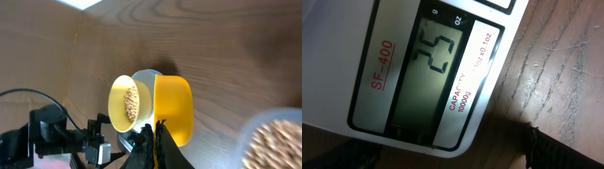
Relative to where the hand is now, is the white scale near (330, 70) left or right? Left, I think.
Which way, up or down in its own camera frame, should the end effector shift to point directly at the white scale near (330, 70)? Up, in its own frame.
